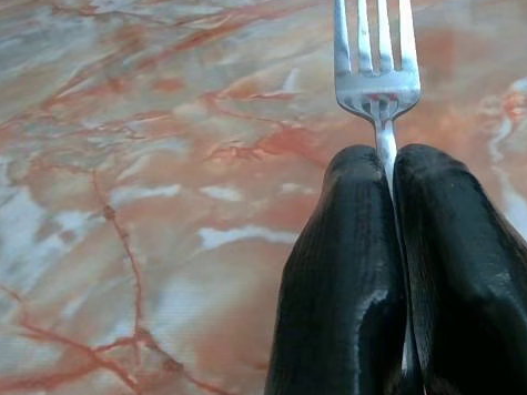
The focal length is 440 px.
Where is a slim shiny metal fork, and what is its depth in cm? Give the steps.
Position in the image: (384, 94)
Edge pixels: (335, 81), (418, 72)
Size in the image = sqrt((418 - 335)**2 + (81 - 72)**2) = 83 px
Physical size ~ 2.3 cm
Distance = focal length * physical size / size in the image = 440 * 2.3 / 83 = 12.2 cm
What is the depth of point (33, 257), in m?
0.201
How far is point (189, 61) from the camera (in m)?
0.368
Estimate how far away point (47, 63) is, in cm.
43.0
